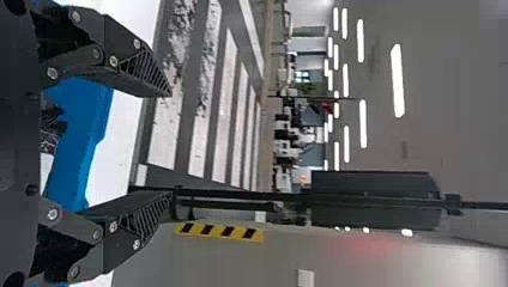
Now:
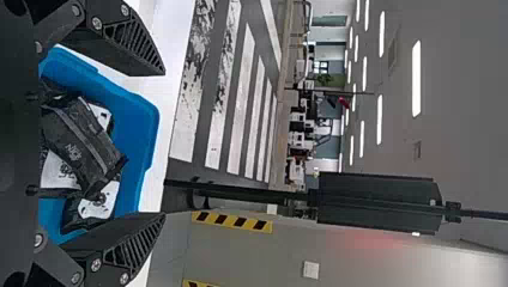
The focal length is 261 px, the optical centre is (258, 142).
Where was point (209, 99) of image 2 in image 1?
[190, 104]
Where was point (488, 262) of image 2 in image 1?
[487, 258]
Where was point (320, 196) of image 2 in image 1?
[314, 196]
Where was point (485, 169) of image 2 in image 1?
[473, 163]
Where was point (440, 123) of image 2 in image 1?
[424, 122]
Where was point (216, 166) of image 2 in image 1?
[200, 174]
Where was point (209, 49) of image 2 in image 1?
[189, 51]
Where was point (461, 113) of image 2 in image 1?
[445, 110]
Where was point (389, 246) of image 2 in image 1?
[386, 248]
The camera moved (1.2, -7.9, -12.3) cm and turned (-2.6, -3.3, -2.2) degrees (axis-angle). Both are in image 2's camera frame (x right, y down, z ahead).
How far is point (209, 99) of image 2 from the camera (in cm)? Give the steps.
Match in image 1: (190, 104)
Lens distortion: small
Corrected for the turn = (190, 104) rotated by (2.6, 3.3, 2.2) degrees = (207, 90)
Parallax in y = 90 − 99 = -9 px, too small to triangulate
Depth ≈ 274.2 cm
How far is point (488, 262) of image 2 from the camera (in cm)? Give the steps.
Match in image 1: (487, 258)
Lens distortion: small
Corrected for the turn = (487, 258) rotated by (2.6, 3.3, 2.2) degrees = (505, 259)
Parallax in x = 505 − 488 = 17 px
Pixels from centre = 505 − 258 = 247 px
Depth = (focal length × move right − pixels from centre × move ahead) ÷ parallax = (261 × 1.2 − 247 × (-12.3)) ÷ 17 = (313.2 − (-3038.1)) ÷ 17 = 3351.3 ÷ 17 = 197.1 cm
